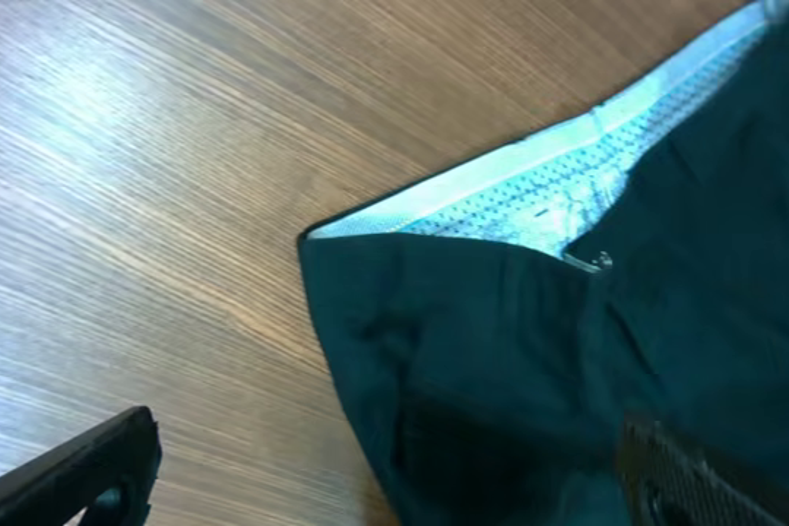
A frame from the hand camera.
### Is the black fabric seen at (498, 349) positioned less than 16 inches from the arm's fingertips? Return a boolean.
True

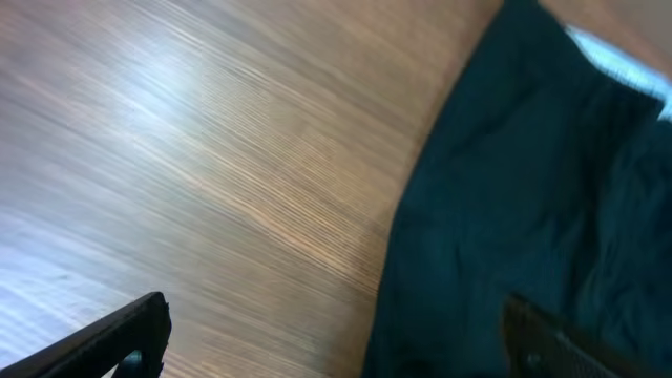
### Is the black fabric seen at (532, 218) positioned less than 5.6 inches from the arm's fingertips? Return a boolean.
False

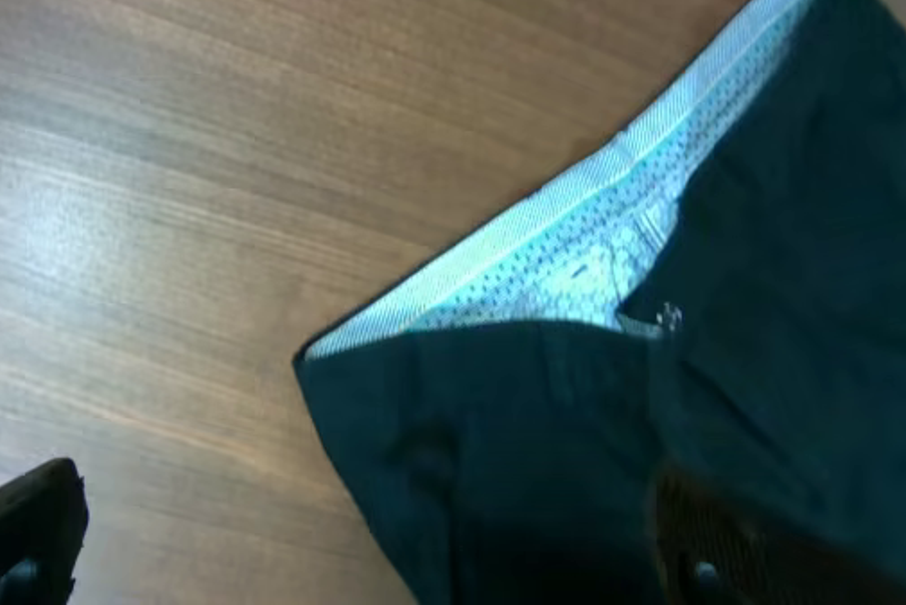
### Is the black fabric seen at (503, 426) positioned less than 20 inches from the arm's fingertips? Return a boolean.
True

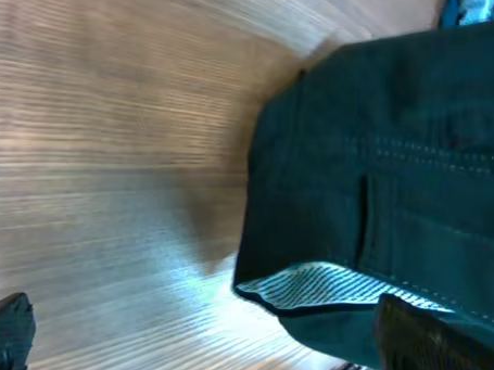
### Is the black fabric seen at (428, 225) positioned less than 3 inches from the arm's fingertips? Return a boolean.
False

